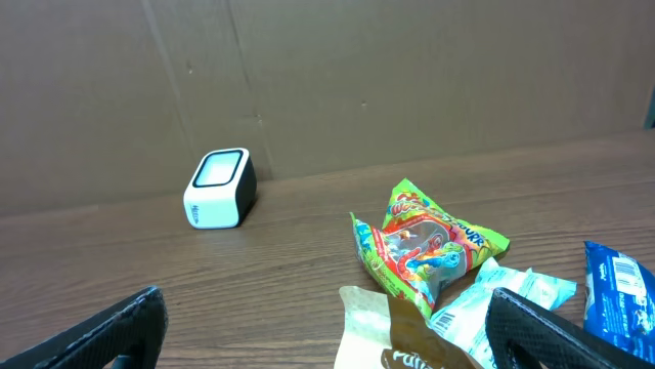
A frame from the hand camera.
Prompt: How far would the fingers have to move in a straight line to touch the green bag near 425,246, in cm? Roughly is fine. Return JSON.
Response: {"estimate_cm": 25}

